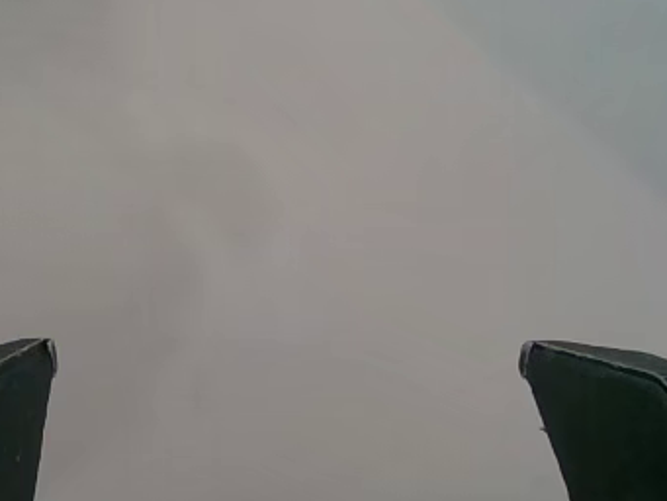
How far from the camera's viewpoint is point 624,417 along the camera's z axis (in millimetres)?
84

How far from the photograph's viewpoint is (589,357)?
91 millimetres

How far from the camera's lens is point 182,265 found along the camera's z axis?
25.7 centimetres

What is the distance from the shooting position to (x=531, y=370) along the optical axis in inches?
4.14

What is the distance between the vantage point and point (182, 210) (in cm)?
27.1

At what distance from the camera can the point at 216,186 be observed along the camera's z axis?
281 mm

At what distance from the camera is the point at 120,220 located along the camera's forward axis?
26.2 cm
